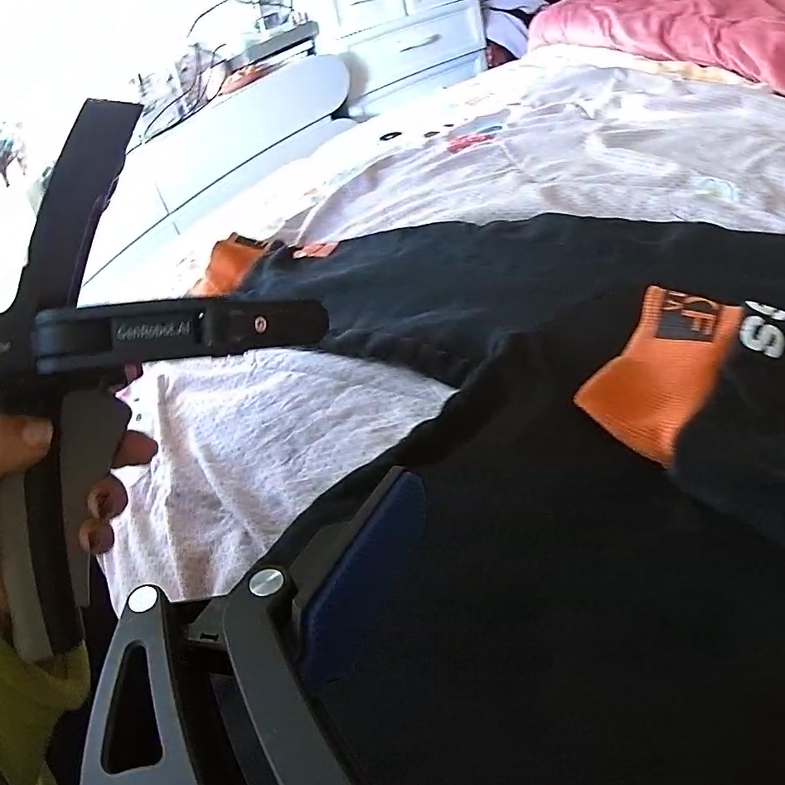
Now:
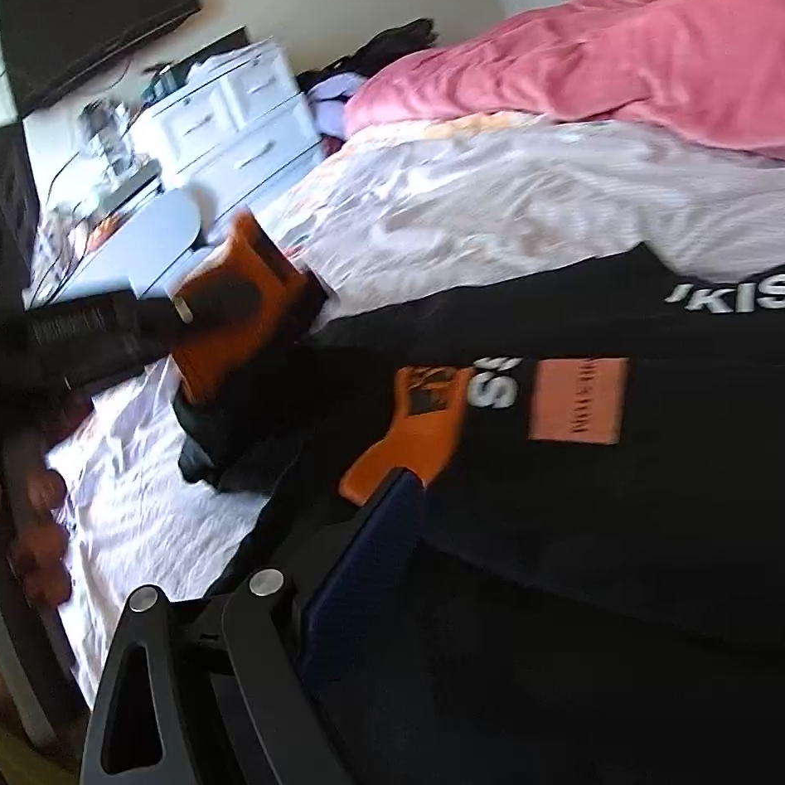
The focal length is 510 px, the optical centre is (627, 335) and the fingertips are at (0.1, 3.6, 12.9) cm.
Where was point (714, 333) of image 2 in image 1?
out of view
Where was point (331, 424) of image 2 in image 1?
[551, 323]
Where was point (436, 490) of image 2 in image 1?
[697, 425]
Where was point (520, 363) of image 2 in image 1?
out of view
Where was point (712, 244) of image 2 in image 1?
out of view
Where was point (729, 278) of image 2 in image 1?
out of view
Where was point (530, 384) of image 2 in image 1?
out of view
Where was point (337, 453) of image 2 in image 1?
[561, 358]
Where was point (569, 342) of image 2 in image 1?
out of view
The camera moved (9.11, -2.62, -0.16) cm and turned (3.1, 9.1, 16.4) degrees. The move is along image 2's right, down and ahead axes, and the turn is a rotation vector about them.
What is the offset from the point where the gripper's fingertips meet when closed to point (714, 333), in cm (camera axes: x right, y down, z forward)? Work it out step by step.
In image 1: out of view, so can't triangulate
Estimated depth: about 25.9 cm
Right of the camera = (x - centre x) * depth / focal length = (714 - 627) * 25.9 / 510 = 4.4 cm
Down from the camera = (y - centre y) * depth / focal length = (333 - 335) * 25.9 / 510 = -0.1 cm
Offset = (right, down, depth) - fingertips = (4.4, -0.1, 25.9) - (0.1, 3.6, 12.9) = (4.3, -3.7, 13.0) cm
Between the fingers? no
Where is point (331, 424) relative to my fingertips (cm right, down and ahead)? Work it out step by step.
In image 1: (551, 323)
Lens distortion: too large to triangulate
Estimated depth: about 25.3 cm
Right of the camera: about -17.0 cm
Down from the camera: about 5.1 cm
Offset = (right, down, depth) - fingertips = (-17.0, 5.1, 25.3) - (0.1, 3.6, 12.9) = (-17.1, 1.5, 12.4) cm
Between the fingers? no
